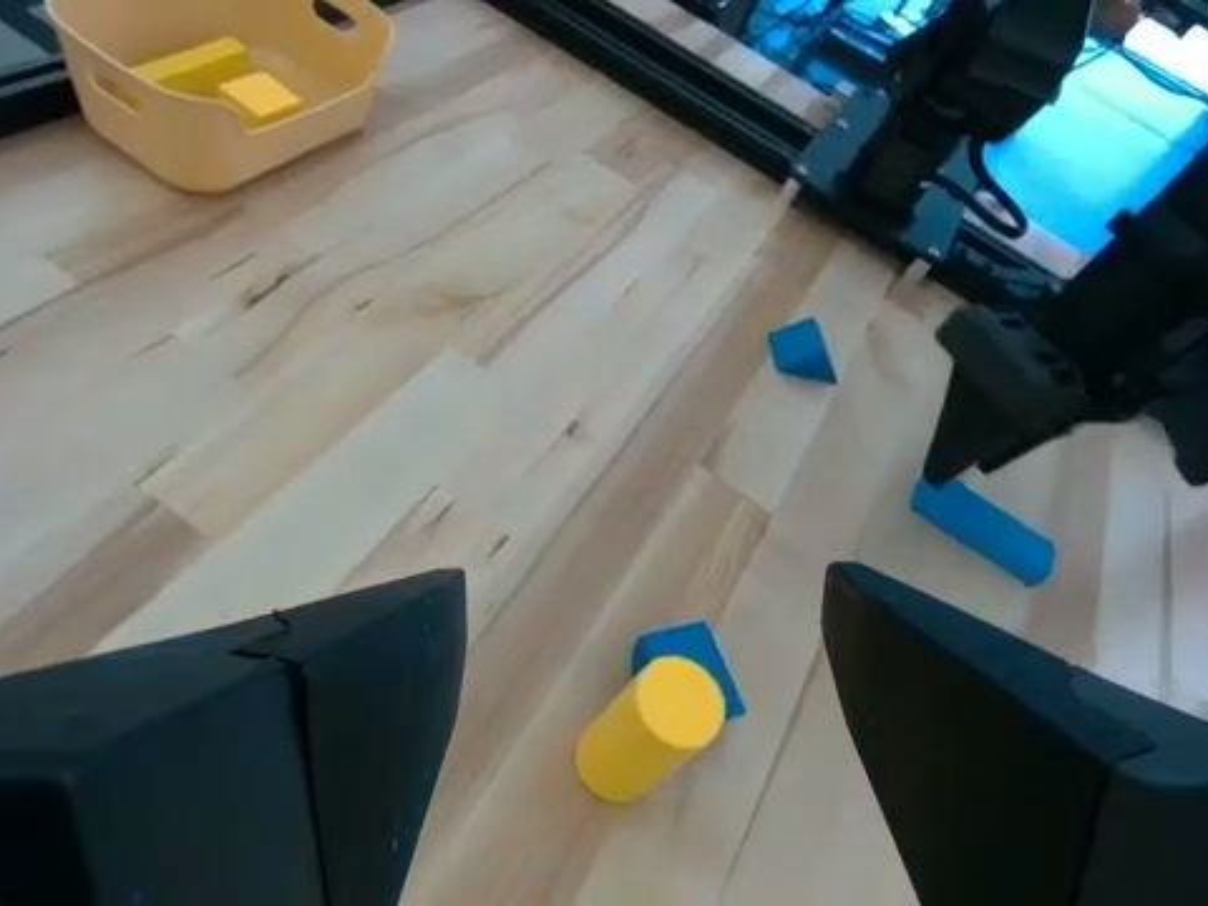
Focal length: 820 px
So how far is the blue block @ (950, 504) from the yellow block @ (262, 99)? About 41.2 centimeters.
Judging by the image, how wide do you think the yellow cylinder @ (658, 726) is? About 2.7 centimeters.
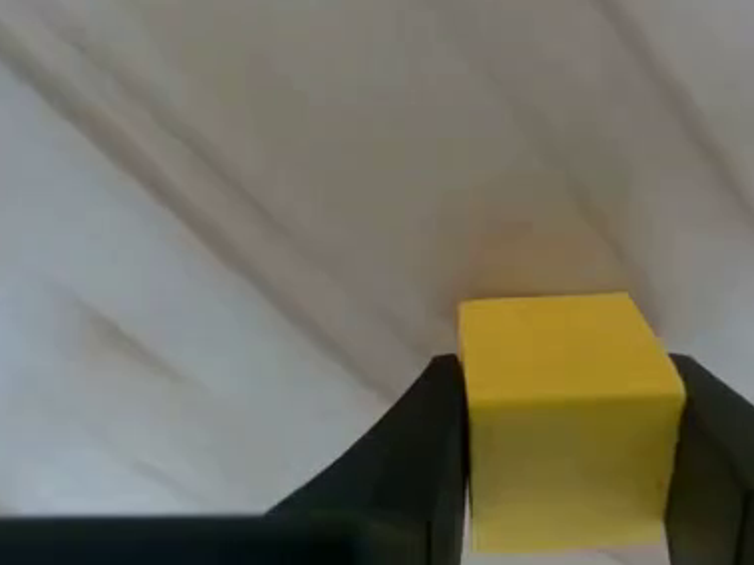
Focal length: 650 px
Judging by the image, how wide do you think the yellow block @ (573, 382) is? About 2.8 centimeters.
